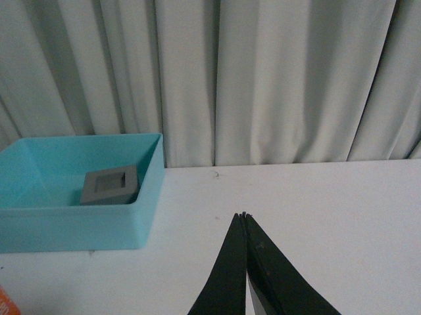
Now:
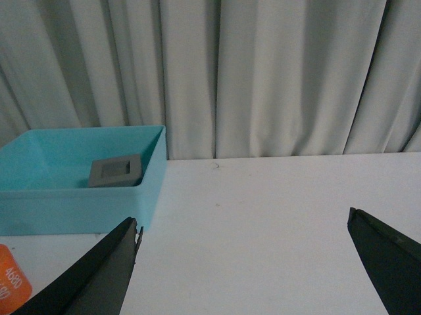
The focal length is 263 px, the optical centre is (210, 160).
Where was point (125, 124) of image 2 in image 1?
[120, 131]
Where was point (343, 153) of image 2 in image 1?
[347, 160]
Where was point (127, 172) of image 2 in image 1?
[123, 185]
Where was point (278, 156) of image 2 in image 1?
[280, 163]
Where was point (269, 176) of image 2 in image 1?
[270, 185]
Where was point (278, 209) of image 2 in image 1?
[280, 222]
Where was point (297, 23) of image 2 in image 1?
[300, 26]
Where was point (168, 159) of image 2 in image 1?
[166, 167]
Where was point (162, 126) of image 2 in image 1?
[159, 134]
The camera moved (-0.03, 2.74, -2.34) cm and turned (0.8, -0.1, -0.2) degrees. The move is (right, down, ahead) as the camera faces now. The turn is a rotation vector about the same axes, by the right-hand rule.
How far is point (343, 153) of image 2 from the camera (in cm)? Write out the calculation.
Same point in image 1: (347, 160)
Lens distortion: small
Corrected for the turn = (347, 160) rotated by (-0.8, 0.1, 0.2) degrees = (348, 164)
Disparity in y = 164 − 153 = 11 px
Pixels from centre = 164 − 160 = 4 px
Depth = (focal length × move down − pixels from centre × move ahead) / disparity = (263 × 2.74 − 4 × (-2.34)) / 11 = (720.62 − (-9.36)) / 11 = 729.98 / 11 = 66.4 cm
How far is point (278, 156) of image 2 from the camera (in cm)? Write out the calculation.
Same point in image 1: (280, 163)
Lens distortion: small
Corrected for the turn = (280, 163) rotated by (-0.8, 0.1, 0.2) degrees = (280, 167)
Disparity in y = 167 − 156 = 11 px
Pixels from centre = 167 − 160 = 7 px
Depth = (focal length × move down − pixels from centre × move ahead) / disparity = (263 × 2.74 − 7 × (-2.34)) / 11 = (720.62 − (-16.38)) / 11 = 737 / 11 = 67.0 cm
